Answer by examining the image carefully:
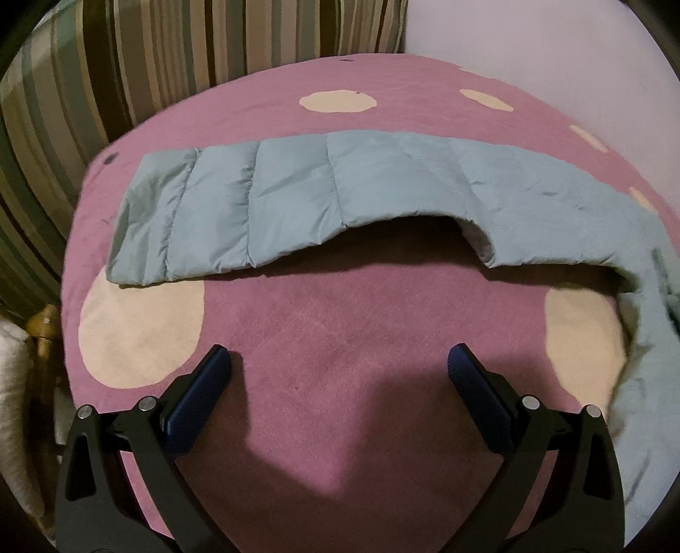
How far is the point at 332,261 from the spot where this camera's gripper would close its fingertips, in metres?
0.042

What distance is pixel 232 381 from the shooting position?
0.315ft

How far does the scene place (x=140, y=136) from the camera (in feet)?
0.901

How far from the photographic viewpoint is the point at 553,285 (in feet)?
0.418

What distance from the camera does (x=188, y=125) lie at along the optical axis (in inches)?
10.52

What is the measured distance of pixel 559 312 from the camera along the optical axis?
0.118m

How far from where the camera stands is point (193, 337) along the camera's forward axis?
0.105 meters

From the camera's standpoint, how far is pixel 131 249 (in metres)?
0.122

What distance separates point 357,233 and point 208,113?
330 mm

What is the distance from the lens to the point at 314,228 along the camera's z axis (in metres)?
0.116

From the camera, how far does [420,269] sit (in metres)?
0.130

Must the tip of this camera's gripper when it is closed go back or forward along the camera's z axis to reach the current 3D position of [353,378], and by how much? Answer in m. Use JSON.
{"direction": "back", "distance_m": 0.031}

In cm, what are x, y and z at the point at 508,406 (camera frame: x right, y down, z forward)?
(5.2, 4.1, 6.1)

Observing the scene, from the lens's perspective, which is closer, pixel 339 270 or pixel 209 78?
pixel 339 270

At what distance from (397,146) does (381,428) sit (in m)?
0.163

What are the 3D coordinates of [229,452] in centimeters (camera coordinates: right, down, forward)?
(-4.4, 7.0, 7.8)

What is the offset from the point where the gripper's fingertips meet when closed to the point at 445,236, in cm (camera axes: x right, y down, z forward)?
(6.1, -5.8, 1.1)

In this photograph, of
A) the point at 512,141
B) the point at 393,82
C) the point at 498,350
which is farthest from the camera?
the point at 393,82

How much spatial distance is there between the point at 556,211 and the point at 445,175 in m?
0.090

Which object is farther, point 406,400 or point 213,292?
point 213,292

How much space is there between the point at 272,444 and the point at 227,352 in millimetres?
42

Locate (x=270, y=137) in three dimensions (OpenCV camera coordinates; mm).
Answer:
(-71, -138, 225)

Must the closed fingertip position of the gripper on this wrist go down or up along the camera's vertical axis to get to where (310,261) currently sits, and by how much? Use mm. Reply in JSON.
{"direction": "up", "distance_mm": 42}

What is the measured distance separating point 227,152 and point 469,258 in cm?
18.5

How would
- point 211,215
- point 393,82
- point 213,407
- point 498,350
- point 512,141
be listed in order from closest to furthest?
1. point 213,407
2. point 498,350
3. point 211,215
4. point 512,141
5. point 393,82

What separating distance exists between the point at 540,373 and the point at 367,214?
120mm
